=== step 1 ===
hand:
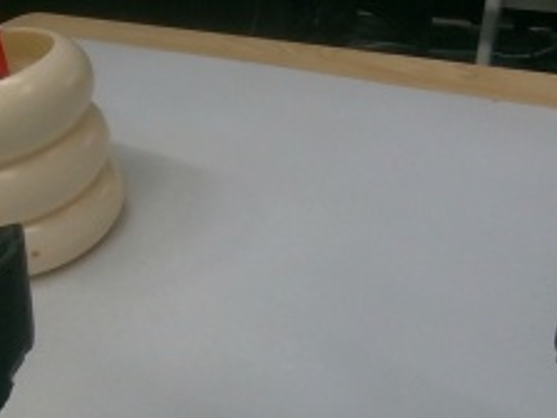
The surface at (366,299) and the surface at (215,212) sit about 99 mm from each other.
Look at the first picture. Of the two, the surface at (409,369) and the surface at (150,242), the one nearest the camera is the surface at (409,369).
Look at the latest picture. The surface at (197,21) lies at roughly 1642 mm from the camera.
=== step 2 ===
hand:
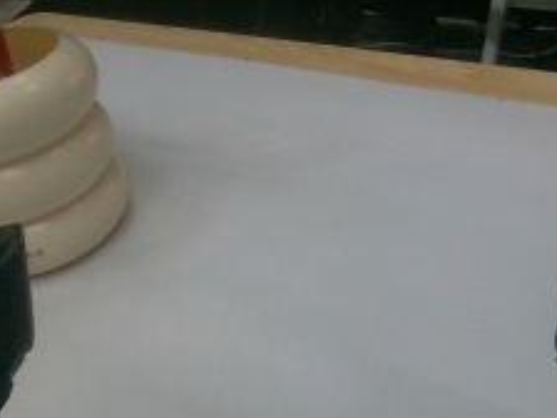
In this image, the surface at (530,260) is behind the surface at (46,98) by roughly 33 mm.
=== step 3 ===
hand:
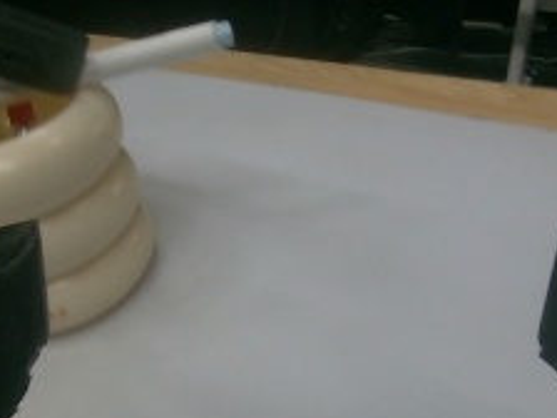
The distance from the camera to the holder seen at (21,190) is 198 mm.
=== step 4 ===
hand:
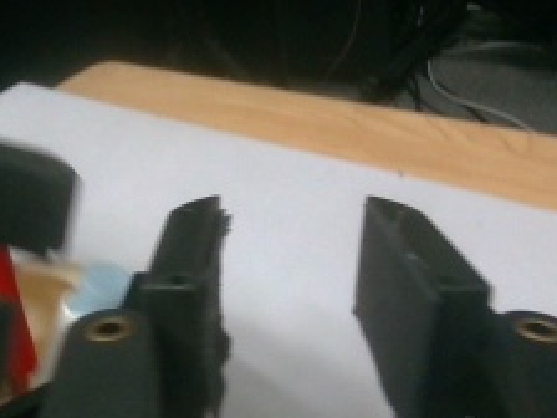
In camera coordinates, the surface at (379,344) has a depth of 94 mm.
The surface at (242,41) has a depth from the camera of 1575 mm.
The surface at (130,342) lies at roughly 68 mm from the camera.
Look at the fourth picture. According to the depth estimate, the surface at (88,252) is 295 mm from the camera.
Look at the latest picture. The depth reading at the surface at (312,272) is 259 mm.
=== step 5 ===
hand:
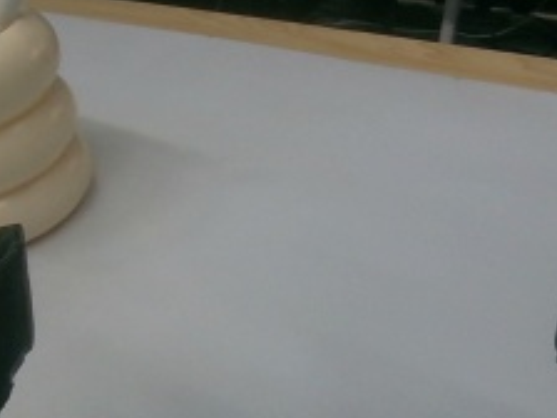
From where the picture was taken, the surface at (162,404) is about 198 mm away.
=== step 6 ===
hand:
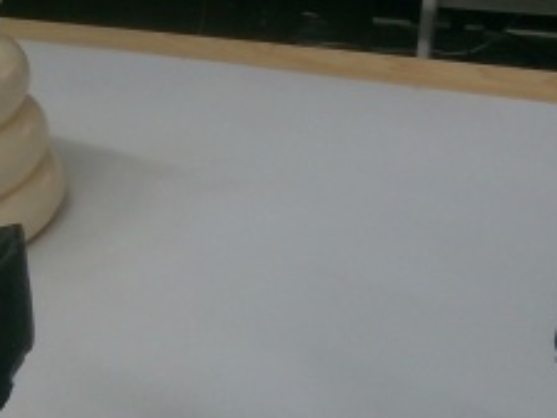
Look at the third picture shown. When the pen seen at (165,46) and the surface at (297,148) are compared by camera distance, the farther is the surface at (297,148).
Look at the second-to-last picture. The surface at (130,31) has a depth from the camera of 467 mm.
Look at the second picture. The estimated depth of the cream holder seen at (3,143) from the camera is 215 mm.
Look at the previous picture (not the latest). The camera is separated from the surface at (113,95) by 380 mm.
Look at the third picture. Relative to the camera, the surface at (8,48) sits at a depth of 196 mm.
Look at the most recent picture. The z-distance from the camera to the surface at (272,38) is 2023 mm.
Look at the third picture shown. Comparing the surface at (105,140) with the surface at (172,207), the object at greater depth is the surface at (172,207).
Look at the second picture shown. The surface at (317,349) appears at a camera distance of 221 mm.
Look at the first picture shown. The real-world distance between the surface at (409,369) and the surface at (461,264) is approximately 66 mm.
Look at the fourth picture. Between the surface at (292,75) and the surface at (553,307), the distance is 1441 mm.
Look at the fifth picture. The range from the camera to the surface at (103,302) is 236 mm.
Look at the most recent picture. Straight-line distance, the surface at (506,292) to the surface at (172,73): 312 mm.
